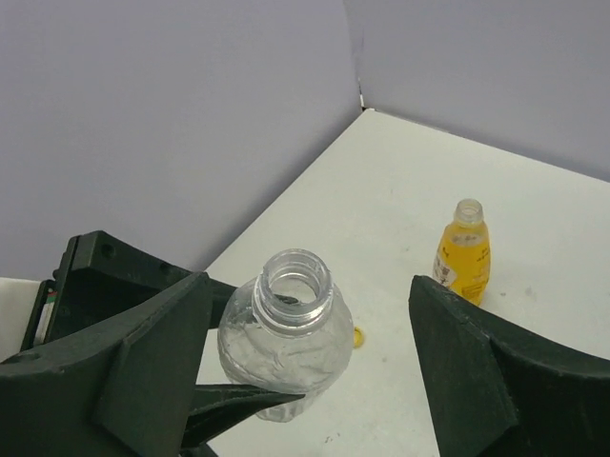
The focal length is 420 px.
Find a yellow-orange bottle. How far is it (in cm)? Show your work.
Position in the image: (461, 267)
Edge pixels: (439, 242), (489, 256)
Size in pixels = sqrt((489 - 439)^2 + (256 - 242)^2) = 52 px
True size: about 6.2 cm
Depth = focal length * true size / size in pixels = 420 * 6.2 / 52 = 50.1 cm
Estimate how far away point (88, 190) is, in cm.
55.2
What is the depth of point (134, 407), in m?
0.086
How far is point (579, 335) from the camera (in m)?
0.545
